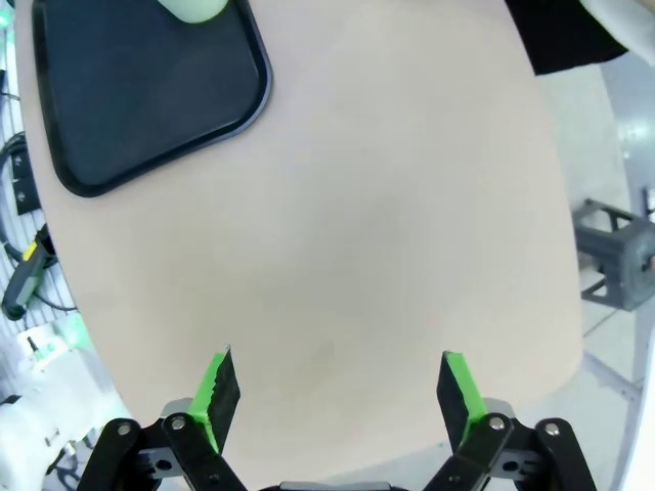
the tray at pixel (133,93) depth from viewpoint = 32.4 centimeters
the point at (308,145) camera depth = 35.1 centimeters
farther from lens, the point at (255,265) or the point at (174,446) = The point at (255,265)
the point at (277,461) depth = 42.7 centimeters
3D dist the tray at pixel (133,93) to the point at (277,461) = 47.0 centimeters
